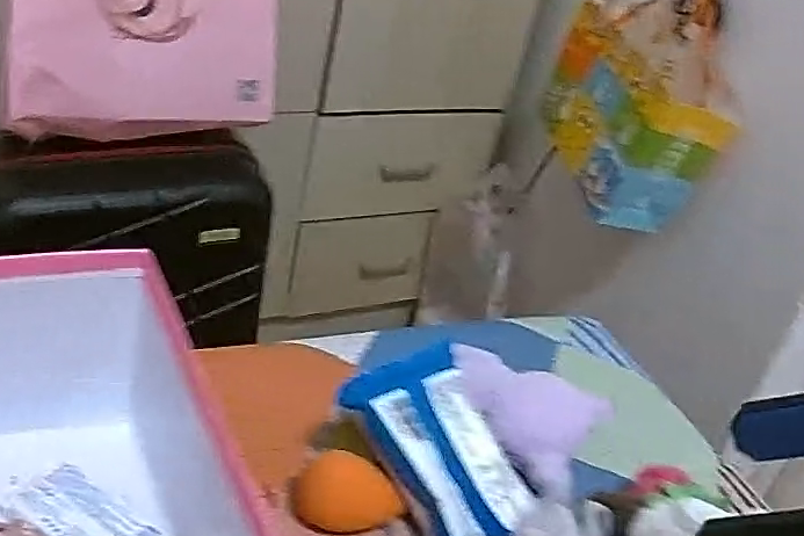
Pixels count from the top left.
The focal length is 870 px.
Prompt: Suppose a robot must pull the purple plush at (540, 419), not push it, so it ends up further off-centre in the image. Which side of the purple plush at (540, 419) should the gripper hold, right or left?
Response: right

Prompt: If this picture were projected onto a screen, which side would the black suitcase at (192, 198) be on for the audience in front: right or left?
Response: left

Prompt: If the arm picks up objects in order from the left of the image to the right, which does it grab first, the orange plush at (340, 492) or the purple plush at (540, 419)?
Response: the orange plush

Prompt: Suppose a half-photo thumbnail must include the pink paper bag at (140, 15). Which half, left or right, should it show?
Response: left

